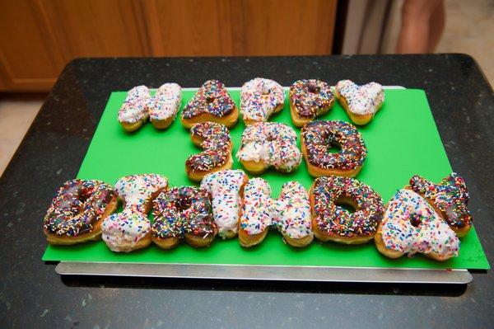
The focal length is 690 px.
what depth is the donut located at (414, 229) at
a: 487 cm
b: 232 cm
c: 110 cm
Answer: c
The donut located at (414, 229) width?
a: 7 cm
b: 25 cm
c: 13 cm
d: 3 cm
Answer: c
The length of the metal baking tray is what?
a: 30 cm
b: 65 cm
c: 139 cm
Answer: b
